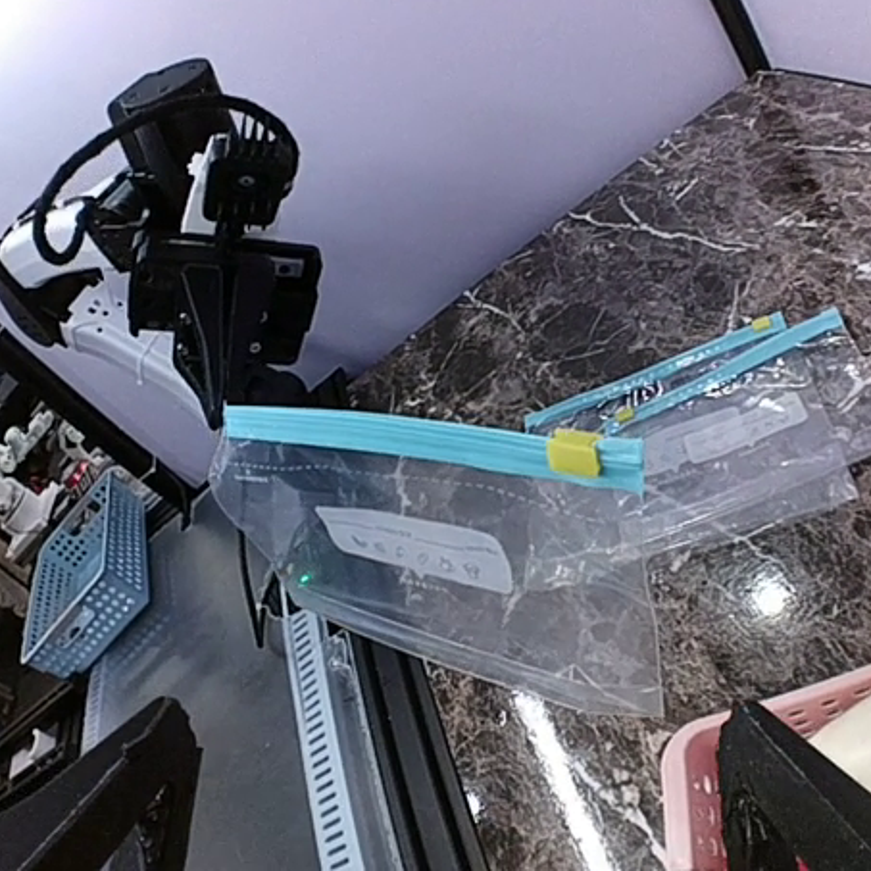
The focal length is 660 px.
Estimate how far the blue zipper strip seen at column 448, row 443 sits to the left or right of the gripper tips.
left by 0.3 centimeters

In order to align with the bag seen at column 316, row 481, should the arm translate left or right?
left

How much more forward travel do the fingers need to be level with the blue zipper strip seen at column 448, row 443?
11.5 centimeters

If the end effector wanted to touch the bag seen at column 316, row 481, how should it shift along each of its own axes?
left by 5.5 centimeters; down by 4.7 centimeters; forward by 15.5 centimeters

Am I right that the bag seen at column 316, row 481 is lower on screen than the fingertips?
no

